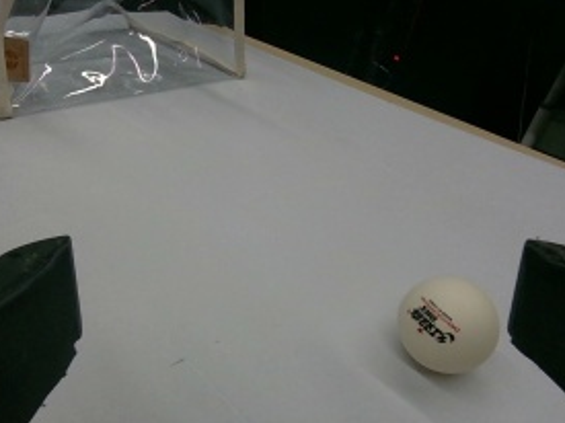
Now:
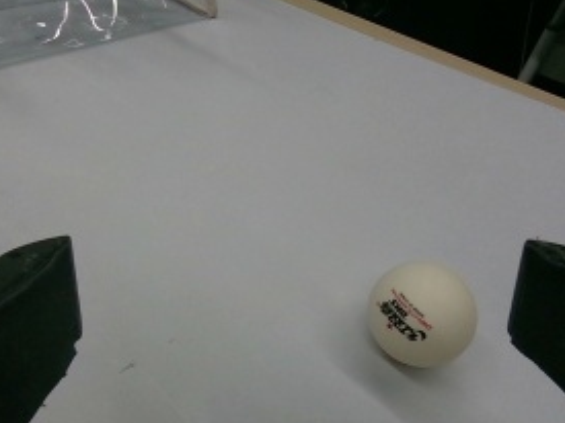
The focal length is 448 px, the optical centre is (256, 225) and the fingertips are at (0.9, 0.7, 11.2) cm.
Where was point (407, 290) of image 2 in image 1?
[435, 297]
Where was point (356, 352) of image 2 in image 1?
[385, 359]
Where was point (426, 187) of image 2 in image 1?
[441, 225]
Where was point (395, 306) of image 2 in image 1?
[425, 312]
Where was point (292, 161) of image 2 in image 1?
[317, 197]
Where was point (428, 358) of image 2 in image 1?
[456, 363]
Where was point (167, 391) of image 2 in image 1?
[214, 384]
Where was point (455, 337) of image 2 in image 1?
[481, 340]
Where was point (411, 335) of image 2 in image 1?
[441, 337]
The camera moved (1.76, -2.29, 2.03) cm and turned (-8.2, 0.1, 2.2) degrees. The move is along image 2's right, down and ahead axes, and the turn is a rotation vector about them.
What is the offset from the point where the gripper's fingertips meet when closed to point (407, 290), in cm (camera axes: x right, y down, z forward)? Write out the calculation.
In image 1: (435, 297)
Lens distortion: small
With the camera's turn undone = (435, 297) rotated by (8.2, -0.1, -2.2) degrees = (433, 225)
Disparity in y = 225 − 290 = -65 px
Pixels from centre = 225 − 225 = 0 px
Depth = (focal length × move down − pixels from centre × move ahead) / disparity = (448 × (-2.29) − 0 × 2.03) / (-65) = (-1025.92 − 0) / (-65) = -1025.92 / (-65) = 15.8 cm
Right of the camera = (x − centre x) × depth / focal length = (407 − 256) × 15.8 / 448 = 5.3 cm
Down from the camera = (y − centre y) × depth / focal length = (290 − 225) × 15.8 / 448 = 2.3 cm
Offset = (right, down, depth) − fingertips = (5.3, 2.3, 15.8) − (0.9, 0.7, 11.2) = (4.4, 1.6, 4.6) cm
Would closing now pinch that exact spot? no
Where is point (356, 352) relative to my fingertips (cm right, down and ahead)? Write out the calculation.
In image 1: (385, 359)
Lens distortion: small
With the camera's turn undone = (385, 359) rotated by (8.2, -0.1, -2.2) degrees = (384, 287)
Disparity in y = 287 − 352 = -65 px
Pixels from centre = 287 − 225 = 62 px
Depth = (focal length × move down − pixels from centre × move ahead) / disparity = (448 × (-2.29) − 62 × 2.03) / (-65) = (-1025.92 − 125.86) / (-65) = -1151.78 / (-65) = 17.7 cm
Right of the camera = (x − centre x) × depth / focal length = (356 − 256) × 17.7 / 448 = 4.0 cm
Down from the camera = (y − centre y) × depth / focal length = (352 − 225) × 17.7 / 448 = 5.0 cm
Offset = (right, down, depth) − fingertips = (4.0, 5.0, 17.7) − (0.9, 0.7, 11.2) = (3.1, 4.3, 6.5) cm
Would closing now pinch that exact spot? no
